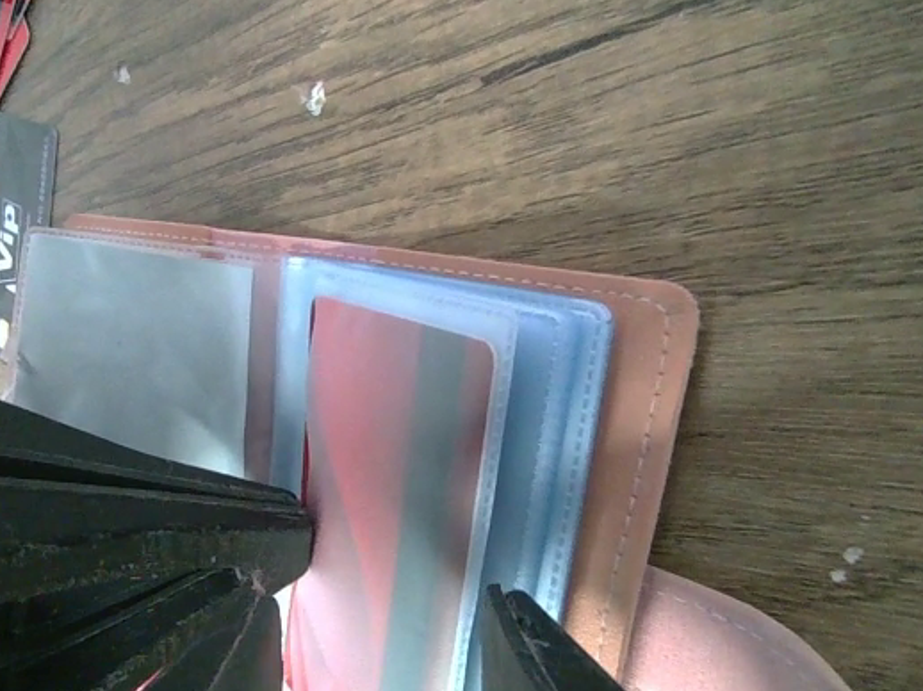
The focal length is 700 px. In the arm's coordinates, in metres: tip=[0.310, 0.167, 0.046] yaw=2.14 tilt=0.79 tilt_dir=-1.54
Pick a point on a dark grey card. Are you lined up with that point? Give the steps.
Dark grey card: at (22, 145)
Spot straight below the gripper: (443, 601)
Error right in the picture ≈ -0.178 m
Error up in the picture ≈ 0.103 m
Picture right, in the arm's axes = (cos(yaw), sin(yaw)) = (cos(2.14), sin(2.14)) = (-0.539, 0.842)
Picture up, in the arm's axes = (-sin(yaw), cos(yaw)) = (-0.842, -0.539)
Move = error right × picture right + error up × picture up = -0.178 × (-0.539, 0.842) + 0.103 × (-0.842, -0.539) = (0.009, -0.205) m
Goal = tip + move = (0.310, 0.167) + (0.009, -0.205) = (0.319, -0.038) m
Distance to move = √(0.009² + (-0.205)²) = 0.205 m
Lined up (within 0.02 m)? 0.205 ≥ 0.02, so no
